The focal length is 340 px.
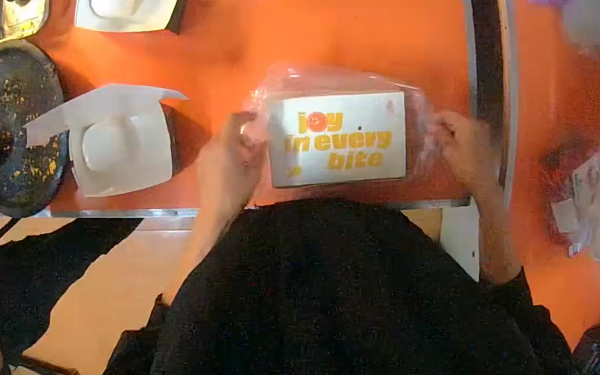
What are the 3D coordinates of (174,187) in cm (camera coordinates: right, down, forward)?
(-21.1, -0.1, 54.2)

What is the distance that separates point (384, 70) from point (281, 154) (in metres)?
0.221

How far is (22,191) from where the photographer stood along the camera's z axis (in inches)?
19.77

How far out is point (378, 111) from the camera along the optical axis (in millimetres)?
393

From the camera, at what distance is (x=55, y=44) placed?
0.465 m

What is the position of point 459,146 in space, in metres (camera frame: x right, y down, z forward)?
(0.181, -0.046, 0.350)

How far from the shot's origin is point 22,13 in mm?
448

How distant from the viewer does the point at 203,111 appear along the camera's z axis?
1.679 feet

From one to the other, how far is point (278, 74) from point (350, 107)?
109 millimetres

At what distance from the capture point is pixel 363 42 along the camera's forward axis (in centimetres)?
48.2

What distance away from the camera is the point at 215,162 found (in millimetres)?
348

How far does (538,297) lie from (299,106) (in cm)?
38.3

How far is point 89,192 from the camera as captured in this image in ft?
1.616

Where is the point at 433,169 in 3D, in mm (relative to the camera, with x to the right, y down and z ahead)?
(177, -24, 422)

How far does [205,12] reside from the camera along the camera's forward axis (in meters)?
0.476
